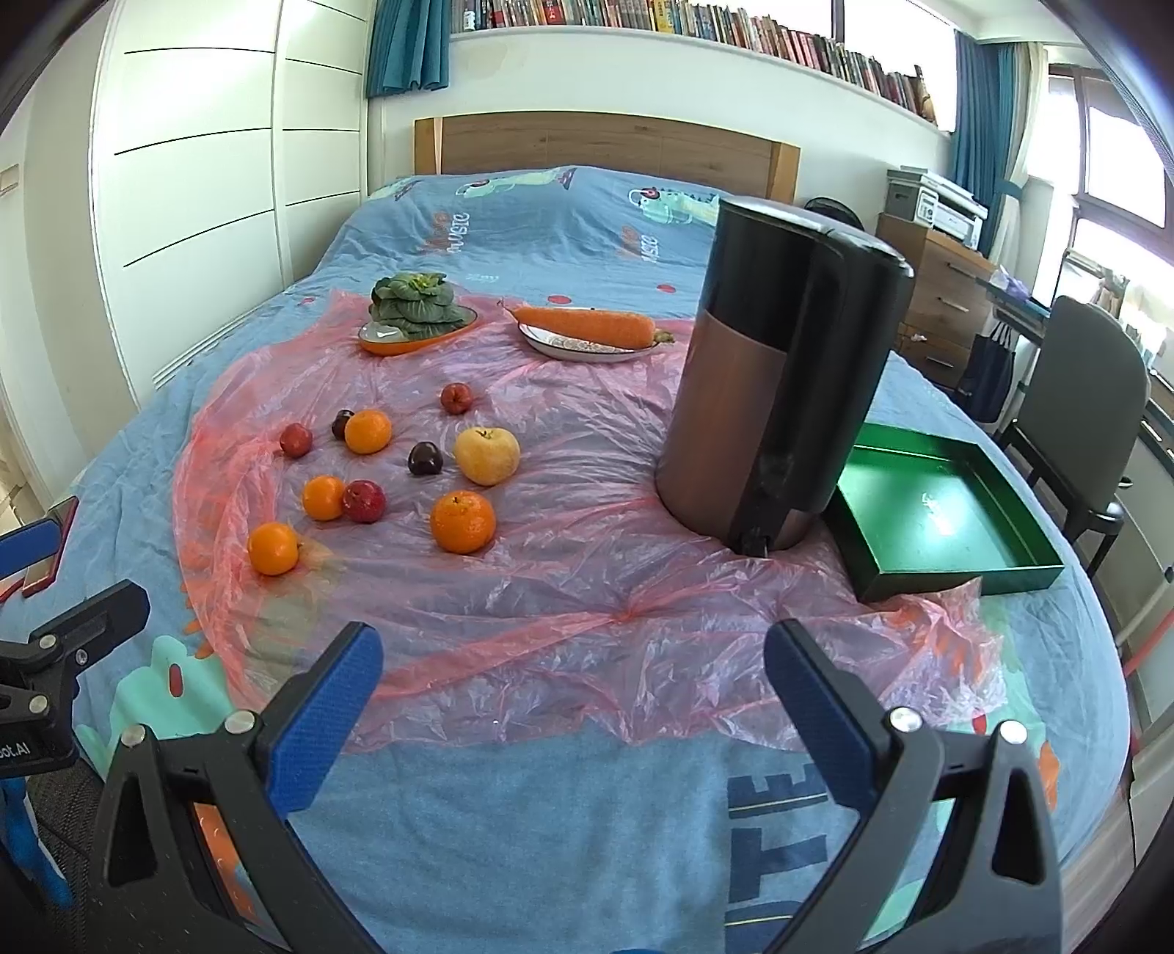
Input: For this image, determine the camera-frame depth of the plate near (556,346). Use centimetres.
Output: 54.0
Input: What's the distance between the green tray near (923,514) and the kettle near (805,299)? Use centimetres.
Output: 29.8
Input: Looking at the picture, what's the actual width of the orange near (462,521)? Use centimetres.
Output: 4.6
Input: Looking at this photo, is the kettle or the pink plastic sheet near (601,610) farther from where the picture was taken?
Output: pink plastic sheet
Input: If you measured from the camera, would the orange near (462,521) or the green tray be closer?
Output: orange
